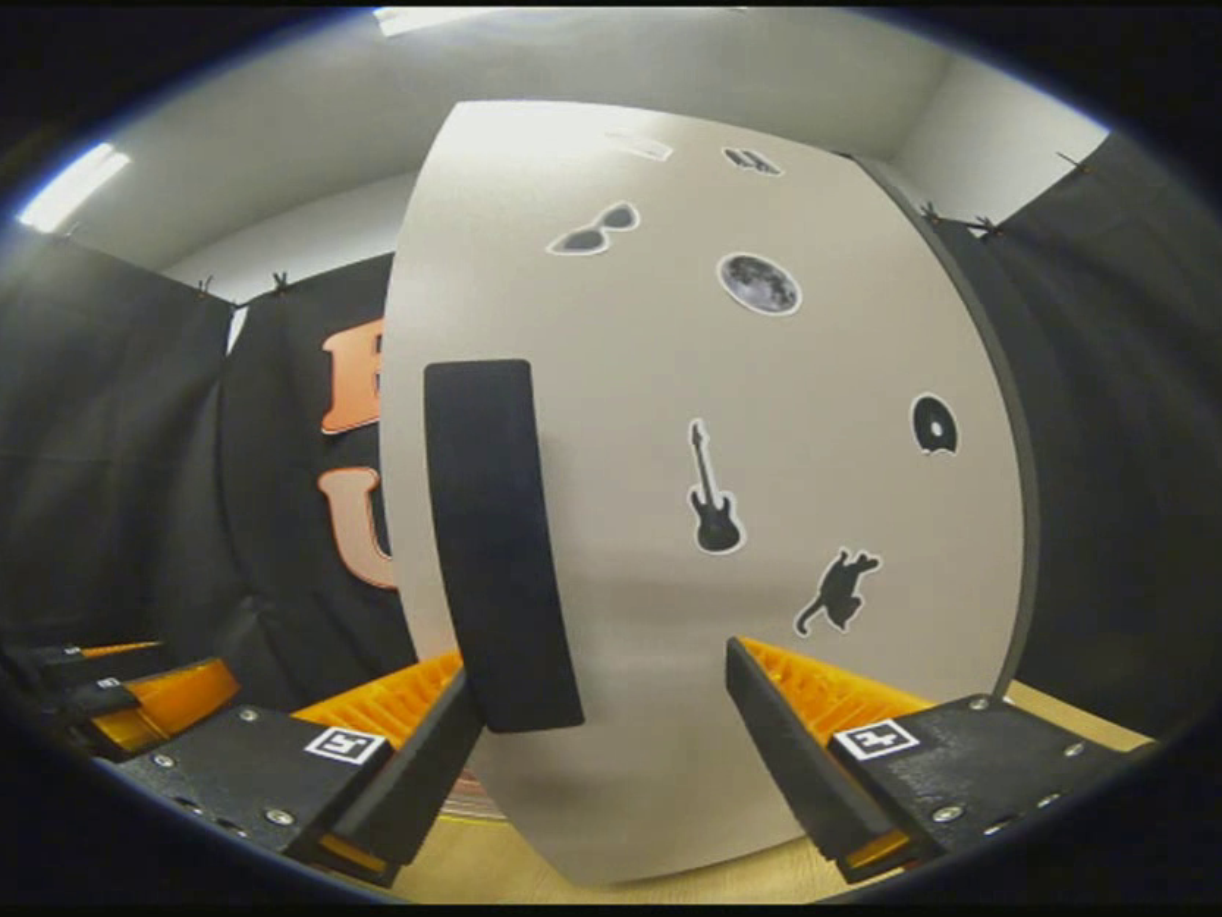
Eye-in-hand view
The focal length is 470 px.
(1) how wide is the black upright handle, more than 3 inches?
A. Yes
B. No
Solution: B.
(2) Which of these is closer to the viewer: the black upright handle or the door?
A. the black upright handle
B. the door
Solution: A.
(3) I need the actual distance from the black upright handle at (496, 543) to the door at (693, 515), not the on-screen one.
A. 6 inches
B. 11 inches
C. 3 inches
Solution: C.
